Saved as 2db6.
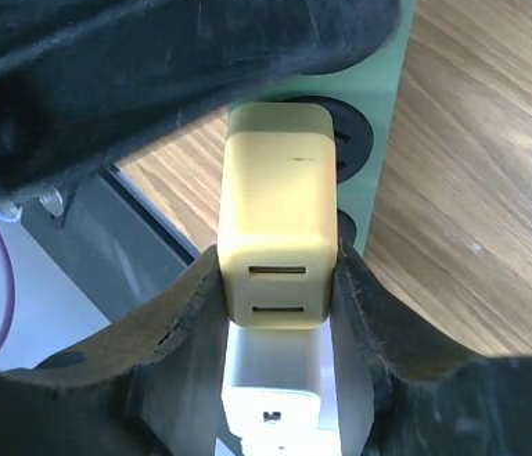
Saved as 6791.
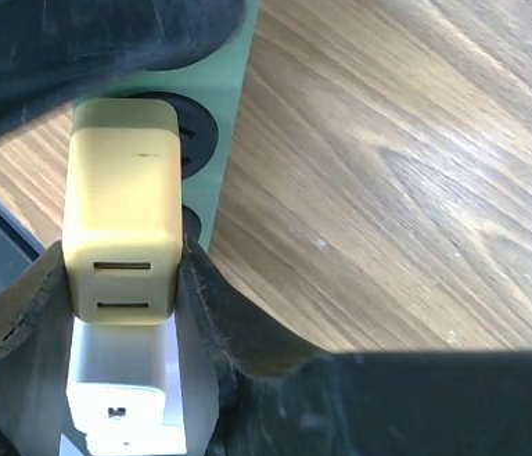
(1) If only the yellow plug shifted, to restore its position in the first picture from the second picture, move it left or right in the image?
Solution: right
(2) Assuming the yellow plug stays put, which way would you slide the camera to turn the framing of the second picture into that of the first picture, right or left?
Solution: left
